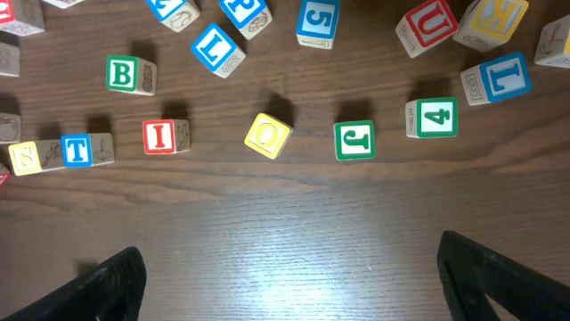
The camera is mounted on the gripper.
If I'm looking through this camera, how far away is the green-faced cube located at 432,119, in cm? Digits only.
22.1
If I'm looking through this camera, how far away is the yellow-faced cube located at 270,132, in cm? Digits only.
23.9
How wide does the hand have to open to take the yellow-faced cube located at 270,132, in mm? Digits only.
32
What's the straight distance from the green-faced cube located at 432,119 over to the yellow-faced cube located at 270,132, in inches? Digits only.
5.0
